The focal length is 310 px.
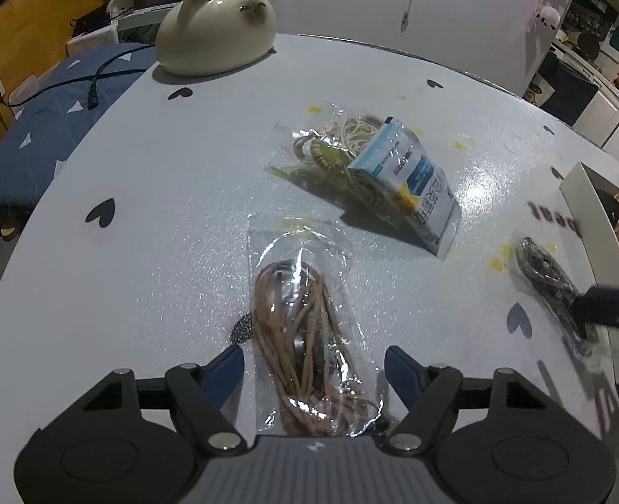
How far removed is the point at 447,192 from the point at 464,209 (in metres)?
0.04

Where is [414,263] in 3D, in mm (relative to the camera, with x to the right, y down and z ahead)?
(74, 7, 207)

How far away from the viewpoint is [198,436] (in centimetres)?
5.6

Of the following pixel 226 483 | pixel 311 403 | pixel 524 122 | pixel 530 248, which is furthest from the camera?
pixel 524 122

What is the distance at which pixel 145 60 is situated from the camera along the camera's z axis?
1.734ft

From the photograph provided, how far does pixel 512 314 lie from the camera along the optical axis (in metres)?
0.19

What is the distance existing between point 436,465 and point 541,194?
36.8 cm

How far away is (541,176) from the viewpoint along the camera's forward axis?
1.012 feet

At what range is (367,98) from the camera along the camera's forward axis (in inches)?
12.88

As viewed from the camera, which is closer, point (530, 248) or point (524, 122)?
point (530, 248)

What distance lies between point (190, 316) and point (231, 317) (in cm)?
2.5

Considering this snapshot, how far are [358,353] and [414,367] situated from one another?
0.06 metres

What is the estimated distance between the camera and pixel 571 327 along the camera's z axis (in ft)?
0.64

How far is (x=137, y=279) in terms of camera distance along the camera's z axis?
177mm

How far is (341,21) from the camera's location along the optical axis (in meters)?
0.86

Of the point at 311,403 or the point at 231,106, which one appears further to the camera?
the point at 231,106

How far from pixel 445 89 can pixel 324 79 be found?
0.20 m

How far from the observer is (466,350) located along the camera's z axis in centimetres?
17.5

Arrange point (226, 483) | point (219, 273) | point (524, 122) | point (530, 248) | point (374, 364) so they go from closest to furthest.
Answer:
1. point (226, 483)
2. point (374, 364)
3. point (219, 273)
4. point (530, 248)
5. point (524, 122)

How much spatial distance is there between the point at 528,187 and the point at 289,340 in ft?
1.06

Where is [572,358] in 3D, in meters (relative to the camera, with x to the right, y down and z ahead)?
(0.226, 0.084, 0.178)

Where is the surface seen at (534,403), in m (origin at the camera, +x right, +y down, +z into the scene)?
(0.066, 0.042, 0.063)

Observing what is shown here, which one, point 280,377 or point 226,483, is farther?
point 280,377
